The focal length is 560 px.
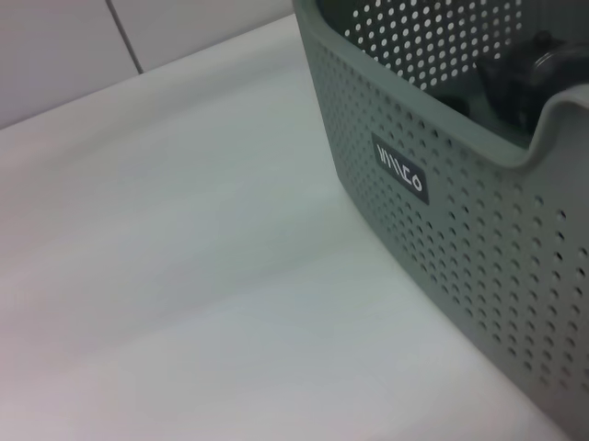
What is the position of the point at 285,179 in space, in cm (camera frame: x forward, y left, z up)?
(49.3, 1.3, 3.9)

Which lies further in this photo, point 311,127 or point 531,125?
point 311,127

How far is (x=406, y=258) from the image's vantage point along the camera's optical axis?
1.146 feet

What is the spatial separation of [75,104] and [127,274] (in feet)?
1.238

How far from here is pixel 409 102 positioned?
240 millimetres

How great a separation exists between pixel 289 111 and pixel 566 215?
1.382 feet

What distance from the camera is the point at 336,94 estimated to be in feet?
1.155

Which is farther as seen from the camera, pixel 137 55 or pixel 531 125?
pixel 137 55

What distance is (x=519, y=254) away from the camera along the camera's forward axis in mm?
226

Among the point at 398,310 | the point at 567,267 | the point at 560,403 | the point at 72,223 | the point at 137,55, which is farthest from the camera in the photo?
the point at 137,55

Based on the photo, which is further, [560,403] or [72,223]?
[72,223]

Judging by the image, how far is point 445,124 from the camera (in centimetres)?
22.0

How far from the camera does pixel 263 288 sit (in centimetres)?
40.1

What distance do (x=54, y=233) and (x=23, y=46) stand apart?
0.308m

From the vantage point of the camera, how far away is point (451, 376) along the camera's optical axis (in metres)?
0.314

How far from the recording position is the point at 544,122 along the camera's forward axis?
0.550 ft

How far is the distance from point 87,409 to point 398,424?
7.79 inches

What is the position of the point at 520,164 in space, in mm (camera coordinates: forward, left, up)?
(187, -73, 19)

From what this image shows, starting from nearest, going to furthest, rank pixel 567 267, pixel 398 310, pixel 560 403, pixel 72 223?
1. pixel 567 267
2. pixel 560 403
3. pixel 398 310
4. pixel 72 223

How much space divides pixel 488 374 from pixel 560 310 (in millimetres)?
103

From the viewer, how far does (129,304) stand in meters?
0.424

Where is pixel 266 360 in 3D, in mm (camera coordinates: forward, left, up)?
(353, 21, -87)

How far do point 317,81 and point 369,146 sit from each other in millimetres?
87
